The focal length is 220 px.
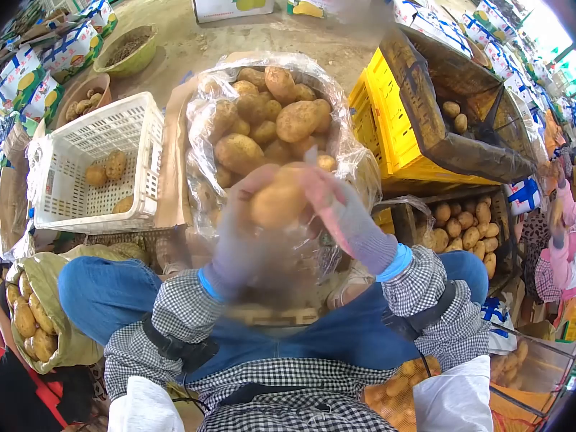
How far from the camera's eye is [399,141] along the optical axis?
0.51 m

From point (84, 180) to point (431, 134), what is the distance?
1.26 m

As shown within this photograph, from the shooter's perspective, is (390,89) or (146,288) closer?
(146,288)

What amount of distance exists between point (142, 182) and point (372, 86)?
72.3 centimetres

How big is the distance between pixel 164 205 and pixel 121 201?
332mm

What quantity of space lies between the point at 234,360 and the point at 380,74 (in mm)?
859

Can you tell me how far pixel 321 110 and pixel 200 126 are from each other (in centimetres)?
30.0

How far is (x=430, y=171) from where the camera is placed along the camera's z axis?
0.53m

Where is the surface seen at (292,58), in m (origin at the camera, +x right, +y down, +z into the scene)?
(0.012, -0.379, 0.437)

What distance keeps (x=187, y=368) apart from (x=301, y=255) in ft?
1.00

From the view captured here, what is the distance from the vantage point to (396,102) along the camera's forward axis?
0.51 meters

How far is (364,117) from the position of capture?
69.7 centimetres

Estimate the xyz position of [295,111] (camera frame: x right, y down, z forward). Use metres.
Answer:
(0.018, -0.242, 0.474)

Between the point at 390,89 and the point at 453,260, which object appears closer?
the point at 453,260

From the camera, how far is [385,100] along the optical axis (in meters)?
0.56

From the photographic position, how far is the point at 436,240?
0.59 m

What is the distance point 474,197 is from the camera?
2.387 ft

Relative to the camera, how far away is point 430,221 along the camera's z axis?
565mm

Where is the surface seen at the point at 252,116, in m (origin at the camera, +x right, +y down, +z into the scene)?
(-0.082, -0.231, 0.475)

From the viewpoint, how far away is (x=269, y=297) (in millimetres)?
697
